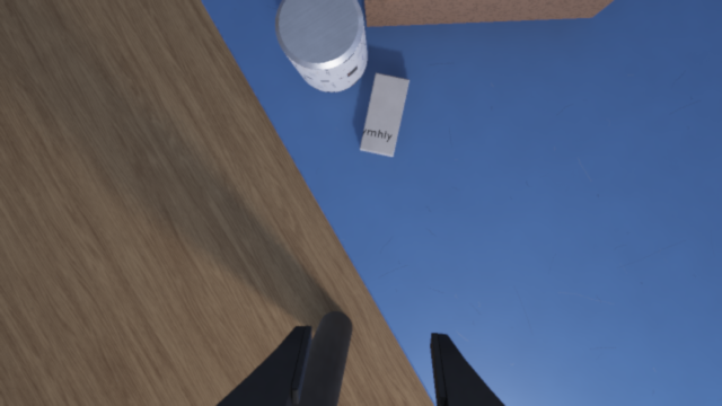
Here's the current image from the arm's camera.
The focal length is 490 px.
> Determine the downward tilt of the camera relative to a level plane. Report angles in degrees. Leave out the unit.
87
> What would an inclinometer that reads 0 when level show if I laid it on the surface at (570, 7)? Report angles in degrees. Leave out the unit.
90
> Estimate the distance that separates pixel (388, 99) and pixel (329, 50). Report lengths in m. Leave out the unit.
0.11
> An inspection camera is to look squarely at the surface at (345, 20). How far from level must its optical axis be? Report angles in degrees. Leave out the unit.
90
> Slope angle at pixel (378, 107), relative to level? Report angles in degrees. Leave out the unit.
0
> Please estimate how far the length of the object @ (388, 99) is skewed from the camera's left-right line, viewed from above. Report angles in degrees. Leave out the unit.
78
